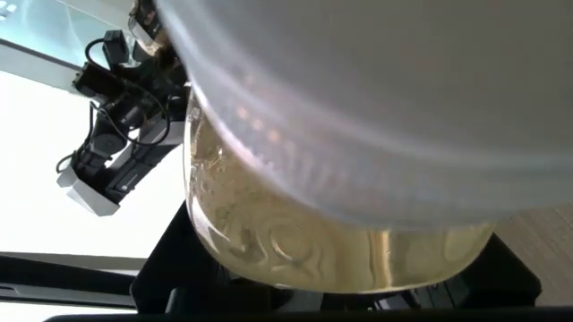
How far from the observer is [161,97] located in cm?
40.6

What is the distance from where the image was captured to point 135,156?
439 mm

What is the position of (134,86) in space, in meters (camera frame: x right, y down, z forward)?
(-0.206, -0.100, 0.400)

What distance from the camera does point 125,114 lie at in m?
0.41

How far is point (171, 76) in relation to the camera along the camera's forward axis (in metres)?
0.40

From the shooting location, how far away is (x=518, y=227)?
0.30 metres

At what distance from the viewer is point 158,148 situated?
436mm

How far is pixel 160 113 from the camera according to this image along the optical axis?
0.41 meters

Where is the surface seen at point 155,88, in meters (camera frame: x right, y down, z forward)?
(-0.177, -0.098, 0.400)

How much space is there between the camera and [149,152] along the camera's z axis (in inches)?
17.21

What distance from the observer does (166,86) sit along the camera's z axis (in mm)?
402

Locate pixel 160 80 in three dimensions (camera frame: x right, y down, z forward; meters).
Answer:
(-0.169, -0.108, 0.398)
